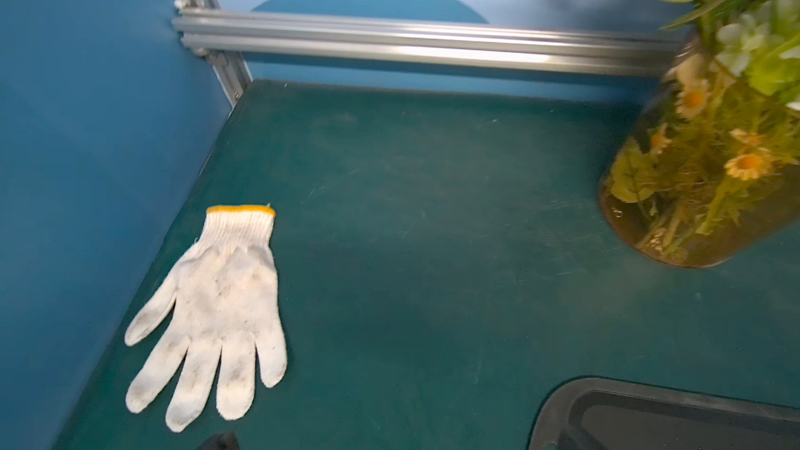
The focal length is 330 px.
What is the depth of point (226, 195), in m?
0.382
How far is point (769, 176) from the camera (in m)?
0.232
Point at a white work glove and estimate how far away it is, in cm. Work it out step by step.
Position in the image: (220, 283)
Opposite edges: (132, 320), (279, 317)
Span in the image = √((279 − 132)² + (320 − 317)²) = 147 px
Actual span ≈ 14.0 cm
Distance = focal length × actual span / span in the image = 330 × 14.0 / 147 = 31.4 cm
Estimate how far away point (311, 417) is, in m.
0.269
